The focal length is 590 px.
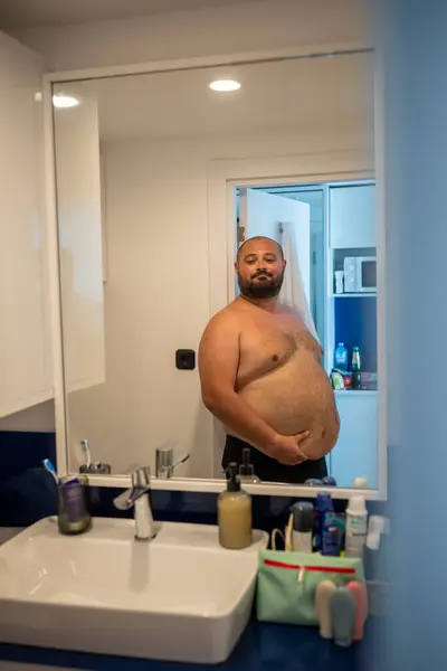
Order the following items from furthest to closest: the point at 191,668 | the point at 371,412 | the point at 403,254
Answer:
the point at 371,412 → the point at 191,668 → the point at 403,254

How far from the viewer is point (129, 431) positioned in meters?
1.46

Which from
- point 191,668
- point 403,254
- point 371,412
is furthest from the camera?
point 371,412

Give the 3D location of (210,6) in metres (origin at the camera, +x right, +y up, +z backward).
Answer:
(-0.03, 0.76, -1.36)

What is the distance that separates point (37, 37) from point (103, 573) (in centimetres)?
129

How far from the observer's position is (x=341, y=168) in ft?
4.18

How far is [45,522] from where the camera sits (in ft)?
4.70

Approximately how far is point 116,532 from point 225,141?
95cm

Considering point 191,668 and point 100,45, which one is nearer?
point 191,668

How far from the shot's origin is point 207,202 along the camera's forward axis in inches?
55.1

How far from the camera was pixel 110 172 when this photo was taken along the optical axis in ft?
4.69

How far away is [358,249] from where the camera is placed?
1258mm

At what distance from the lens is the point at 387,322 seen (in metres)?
0.54

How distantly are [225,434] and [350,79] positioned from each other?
2.80 feet

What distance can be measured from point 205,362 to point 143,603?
1.77 feet

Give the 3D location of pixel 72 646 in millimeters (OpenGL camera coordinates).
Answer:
(-265, -544, -1025)

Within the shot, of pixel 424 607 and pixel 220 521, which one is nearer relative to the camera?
pixel 424 607

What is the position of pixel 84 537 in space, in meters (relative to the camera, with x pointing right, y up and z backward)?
(-0.32, -0.46, -1.35)

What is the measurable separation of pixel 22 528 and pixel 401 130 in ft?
4.51

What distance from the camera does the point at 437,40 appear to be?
469 mm

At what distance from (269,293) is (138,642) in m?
0.76

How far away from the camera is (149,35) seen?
1.40m

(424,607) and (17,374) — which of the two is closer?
(424,607)
